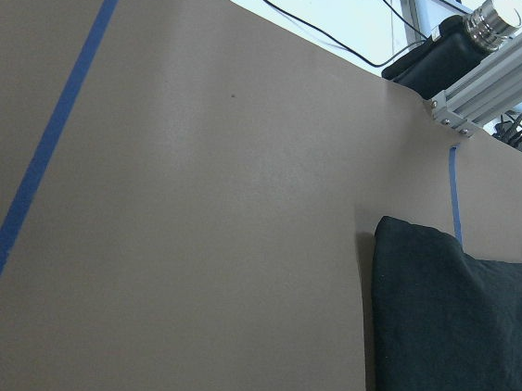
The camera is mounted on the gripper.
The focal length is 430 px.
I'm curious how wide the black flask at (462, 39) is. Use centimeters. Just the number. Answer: 6.2
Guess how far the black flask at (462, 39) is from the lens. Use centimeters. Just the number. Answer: 49.5
